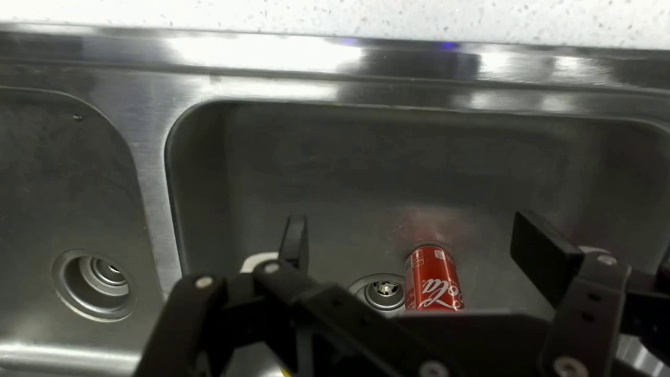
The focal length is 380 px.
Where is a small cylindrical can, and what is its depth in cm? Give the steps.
Pixel: (433, 294)
Endpoints: (405, 278), (457, 277)
Size in the image = √((457 - 405)² + (278 - 277)²) = 52 px
Real size ≈ 5.1 cm
Distance = focal length × real size / size in the image = 380 × 5.1 / 52 = 37.3 cm
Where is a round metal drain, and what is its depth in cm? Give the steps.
Pixel: (94, 289)
Endpoints: (53, 268), (133, 305)
Size in the image = √((133 - 53)² + (305 - 268)²) = 88 px
Real size ≈ 11.0 cm
Distance = focal length × real size / size in the image = 380 × 11.0 / 88 = 47.5 cm
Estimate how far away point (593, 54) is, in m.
0.210
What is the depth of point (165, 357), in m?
0.081
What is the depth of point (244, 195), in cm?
40.0
